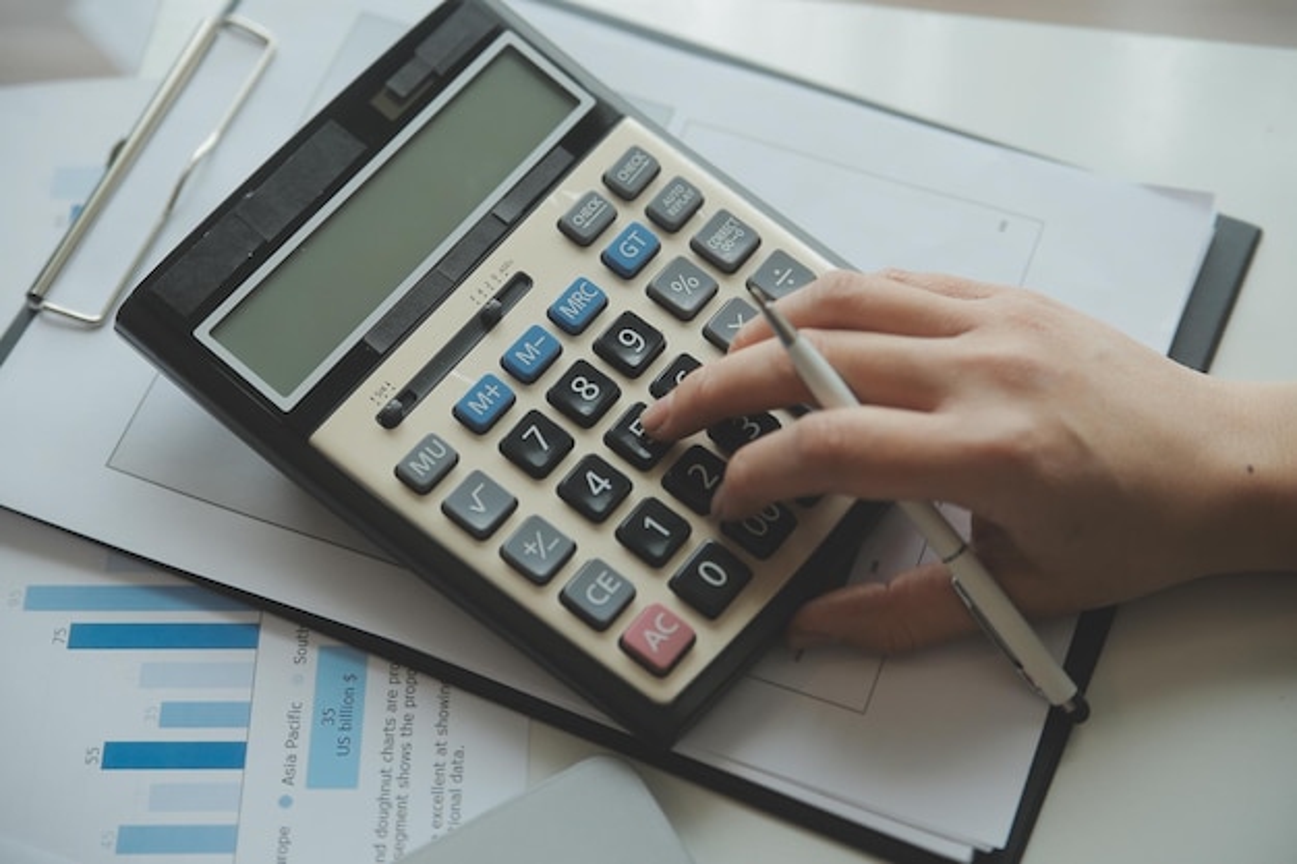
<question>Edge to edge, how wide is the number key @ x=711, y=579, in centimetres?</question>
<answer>1.5 centimetres</answer>
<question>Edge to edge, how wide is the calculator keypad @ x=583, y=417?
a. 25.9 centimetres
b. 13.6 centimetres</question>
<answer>b.</answer>
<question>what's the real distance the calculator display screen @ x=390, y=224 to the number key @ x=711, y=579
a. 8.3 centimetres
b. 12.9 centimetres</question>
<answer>b.</answer>
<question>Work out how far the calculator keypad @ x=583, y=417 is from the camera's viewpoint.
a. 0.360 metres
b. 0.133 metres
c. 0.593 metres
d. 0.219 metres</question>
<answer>c.</answer>
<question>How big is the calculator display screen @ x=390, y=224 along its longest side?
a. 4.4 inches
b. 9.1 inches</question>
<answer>a.</answer>
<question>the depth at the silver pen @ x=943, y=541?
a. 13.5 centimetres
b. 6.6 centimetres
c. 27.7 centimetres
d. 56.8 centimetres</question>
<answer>d.</answer>
